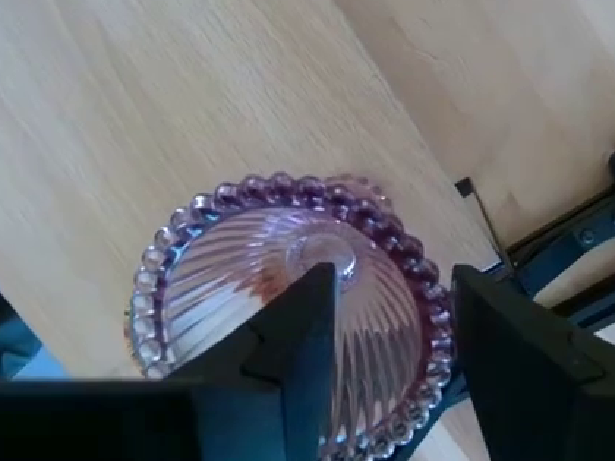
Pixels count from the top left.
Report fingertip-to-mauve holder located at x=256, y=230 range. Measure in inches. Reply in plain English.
Measured at the fingertips, my distance to the mauve holder located at x=256, y=230 is 1.6 inches.

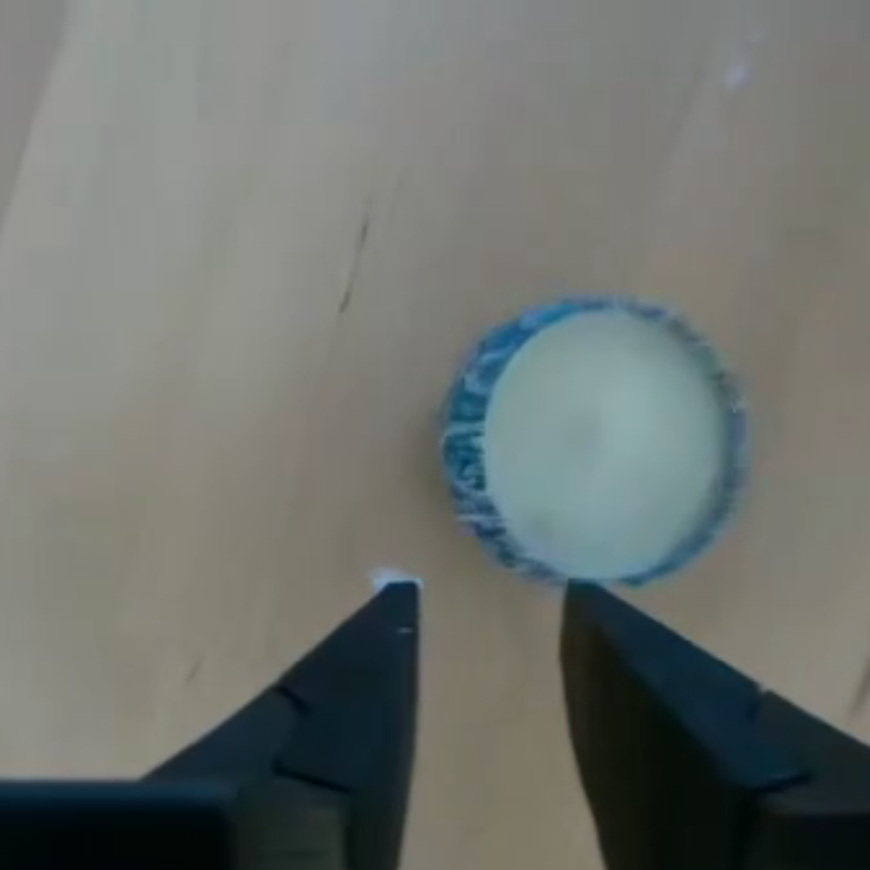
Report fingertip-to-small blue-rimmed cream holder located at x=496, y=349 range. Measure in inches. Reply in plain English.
Measured at the fingertips, my distance to the small blue-rimmed cream holder located at x=496, y=349 is 3.0 inches.

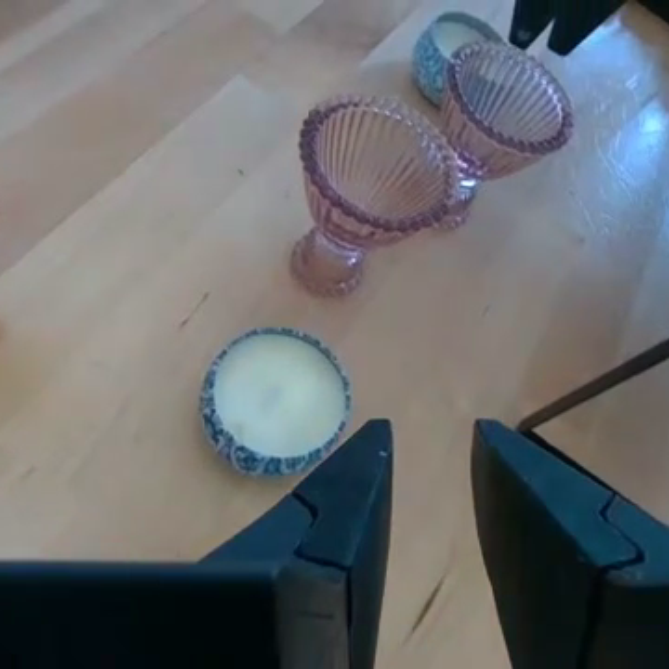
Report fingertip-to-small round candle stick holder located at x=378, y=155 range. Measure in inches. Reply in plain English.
Measured at the fingertips, my distance to the small round candle stick holder located at x=378, y=155 is 7.6 inches.

